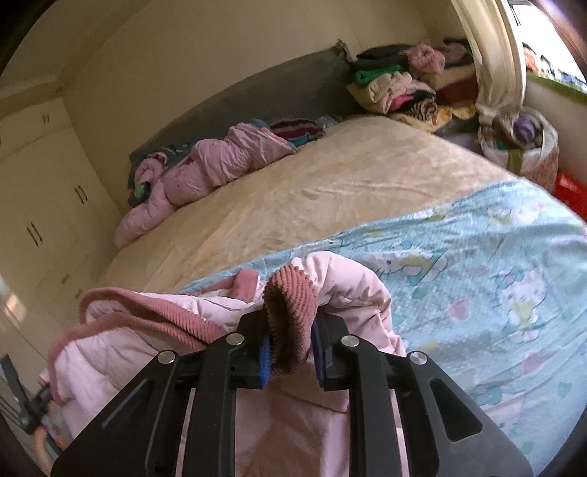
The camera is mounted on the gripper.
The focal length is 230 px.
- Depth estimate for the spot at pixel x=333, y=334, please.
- 7.9 cm
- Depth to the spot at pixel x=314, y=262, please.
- 10.9 cm
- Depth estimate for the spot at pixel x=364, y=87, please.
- 112.6 cm
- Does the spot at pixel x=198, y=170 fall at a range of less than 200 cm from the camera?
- yep
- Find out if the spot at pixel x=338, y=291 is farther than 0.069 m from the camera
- yep
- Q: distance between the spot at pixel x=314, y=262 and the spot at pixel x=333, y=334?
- 3.9 cm
